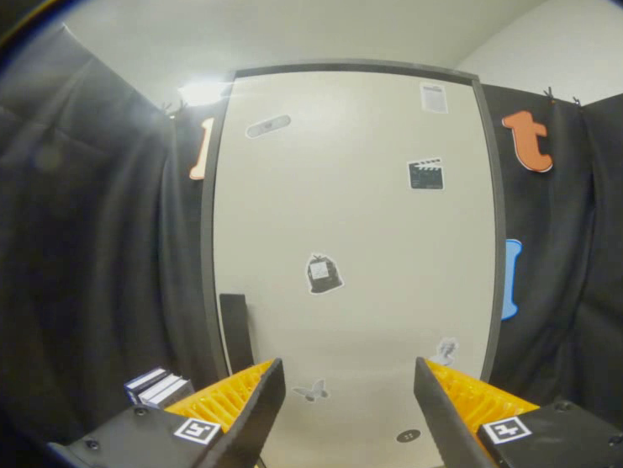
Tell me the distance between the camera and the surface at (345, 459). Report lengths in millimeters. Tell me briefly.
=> Looks like 303 mm.
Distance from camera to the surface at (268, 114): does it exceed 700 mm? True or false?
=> False.
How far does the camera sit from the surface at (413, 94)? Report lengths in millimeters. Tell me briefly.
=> The depth is 317 mm.
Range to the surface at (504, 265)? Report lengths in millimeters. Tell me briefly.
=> Somewhere near 288 mm.
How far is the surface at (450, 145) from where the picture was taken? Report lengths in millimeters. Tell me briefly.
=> It's about 308 mm away.
